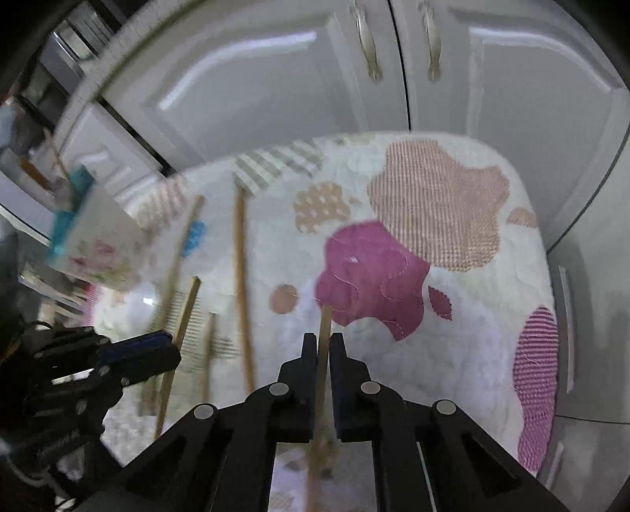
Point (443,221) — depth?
It's 151 millimeters away.
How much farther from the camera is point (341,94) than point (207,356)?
My estimate is 78 millimeters.
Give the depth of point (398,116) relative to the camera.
263 millimeters or so.
